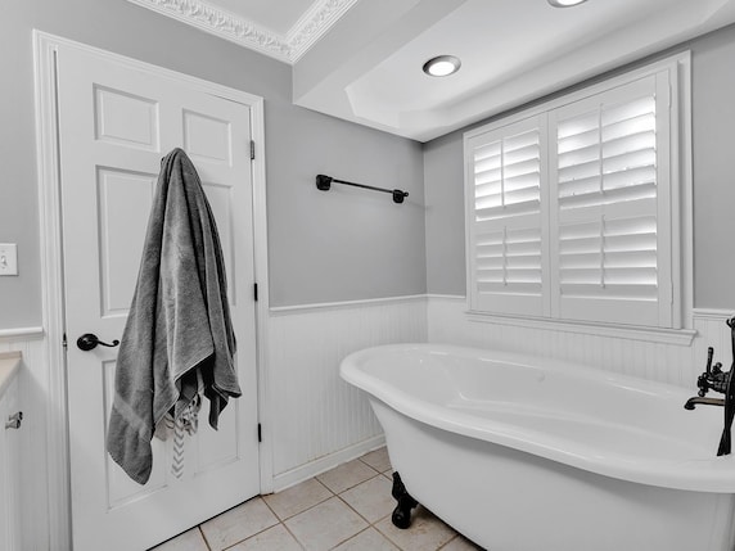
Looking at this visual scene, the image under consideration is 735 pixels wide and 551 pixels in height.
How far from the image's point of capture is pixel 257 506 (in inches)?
73.5

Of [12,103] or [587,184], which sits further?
[587,184]

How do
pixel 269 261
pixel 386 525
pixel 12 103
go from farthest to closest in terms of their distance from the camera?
pixel 269 261
pixel 386 525
pixel 12 103

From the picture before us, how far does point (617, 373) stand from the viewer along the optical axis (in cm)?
178

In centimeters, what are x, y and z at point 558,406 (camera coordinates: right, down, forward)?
(96, 66, 182)

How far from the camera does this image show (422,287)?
281 cm

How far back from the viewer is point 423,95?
2331 mm

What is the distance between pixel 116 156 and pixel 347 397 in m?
1.74

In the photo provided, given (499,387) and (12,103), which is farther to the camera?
(499,387)

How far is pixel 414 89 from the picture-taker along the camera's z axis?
2.26 metres

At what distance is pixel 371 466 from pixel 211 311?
144 centimetres

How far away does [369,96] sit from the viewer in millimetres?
2338

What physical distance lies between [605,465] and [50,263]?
1967mm

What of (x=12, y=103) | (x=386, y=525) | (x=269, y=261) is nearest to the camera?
(x=12, y=103)

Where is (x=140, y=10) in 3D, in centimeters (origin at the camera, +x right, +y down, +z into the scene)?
(-99, -116, 165)

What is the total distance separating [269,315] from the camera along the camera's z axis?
2001 millimetres

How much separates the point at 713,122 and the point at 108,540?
3.05 m

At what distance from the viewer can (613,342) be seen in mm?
1838

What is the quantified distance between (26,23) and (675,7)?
8.41 ft

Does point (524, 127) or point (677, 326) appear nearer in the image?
point (677, 326)

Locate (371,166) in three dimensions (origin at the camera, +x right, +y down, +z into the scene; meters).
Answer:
(0.03, -0.74, 2.49)

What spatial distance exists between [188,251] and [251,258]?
0.52 meters

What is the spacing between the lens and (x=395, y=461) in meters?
1.71
